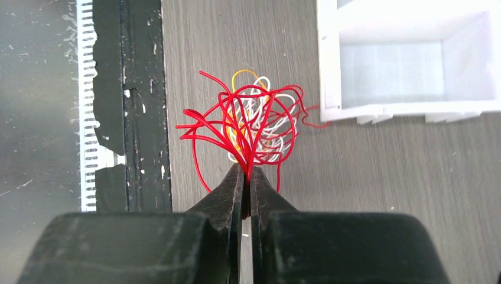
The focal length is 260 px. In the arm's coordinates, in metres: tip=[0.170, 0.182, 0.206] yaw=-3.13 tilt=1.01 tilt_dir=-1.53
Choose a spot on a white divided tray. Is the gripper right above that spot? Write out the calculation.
White divided tray: pixel (409, 51)
Going straight down, the gripper lands at: (255, 173)
Error right in the image ≈ 0.210 m
Error up in the image ≈ 0.166 m
Image right, in the arm's axes = (cos(yaw), sin(yaw)) = (cos(-3.13), sin(-3.13)) = (-1.000, -0.012)
Image up, in the arm's axes = (-sin(yaw), cos(yaw)) = (0.012, -1.000)
Move = error right · image right + error up · image up = 0.210 · (-1.000, -0.012) + 0.166 · (0.012, -1.000) = (-0.208, -0.169) m
New position = tip + move = (0.170, 0.182) + (-0.208, -0.169) = (-0.038, 0.013) m
Distance to move = √((-0.208)² + (-0.169)²) = 0.268 m
Lined up (within 0.02 m)? 0.268 ≥ 0.02, so no
